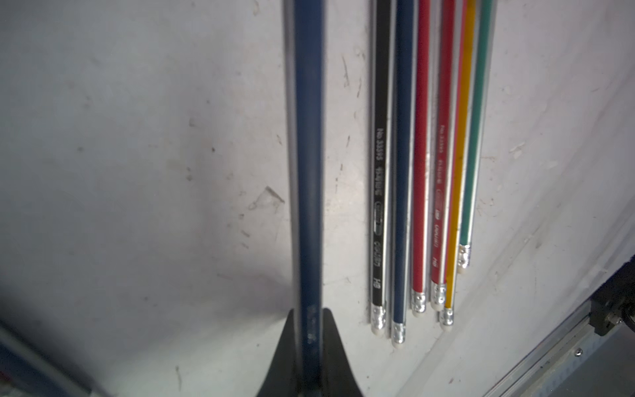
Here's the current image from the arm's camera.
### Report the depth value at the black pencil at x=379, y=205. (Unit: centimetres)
Roughly 9.6 centimetres from the viewpoint.

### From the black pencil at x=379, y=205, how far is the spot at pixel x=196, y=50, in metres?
Best guess: 0.082 metres.

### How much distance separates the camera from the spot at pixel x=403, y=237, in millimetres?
Around 105 millimetres.

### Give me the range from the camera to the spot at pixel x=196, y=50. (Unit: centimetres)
6.3 centimetres, roughly.

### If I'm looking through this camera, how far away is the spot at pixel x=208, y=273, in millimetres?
Roughly 85 millimetres.

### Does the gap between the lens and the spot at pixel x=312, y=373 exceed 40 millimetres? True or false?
true

